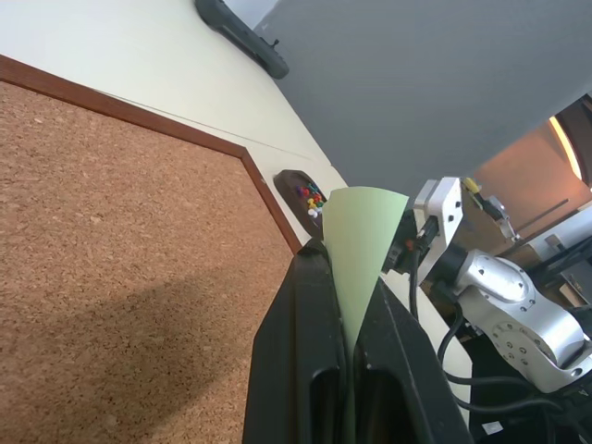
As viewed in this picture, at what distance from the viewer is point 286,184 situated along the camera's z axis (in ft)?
1.297

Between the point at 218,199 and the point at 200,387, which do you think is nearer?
the point at 200,387

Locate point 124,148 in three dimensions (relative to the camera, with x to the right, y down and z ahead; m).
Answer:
(-0.101, -0.049, 0.212)

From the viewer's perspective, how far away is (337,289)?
0.234 feet

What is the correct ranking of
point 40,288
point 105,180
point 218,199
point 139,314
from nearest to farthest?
point 40,288, point 139,314, point 105,180, point 218,199

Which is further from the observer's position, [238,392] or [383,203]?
[238,392]

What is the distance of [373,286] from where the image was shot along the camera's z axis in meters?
0.070

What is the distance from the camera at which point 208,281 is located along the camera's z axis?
7.78 inches

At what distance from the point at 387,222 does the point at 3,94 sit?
0.191 m

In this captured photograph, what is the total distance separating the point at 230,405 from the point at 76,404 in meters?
0.065

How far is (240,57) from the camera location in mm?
628

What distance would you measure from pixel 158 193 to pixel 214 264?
0.052 m

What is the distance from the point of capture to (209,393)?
156 mm

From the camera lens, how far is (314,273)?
0.074 m

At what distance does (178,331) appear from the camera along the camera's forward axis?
6.42 inches

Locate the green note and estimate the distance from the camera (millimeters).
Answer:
(360,231), 75 millimeters

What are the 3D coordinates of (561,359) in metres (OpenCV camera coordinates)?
(0.232, 0.112, 0.312)

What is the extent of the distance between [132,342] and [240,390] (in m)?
0.056
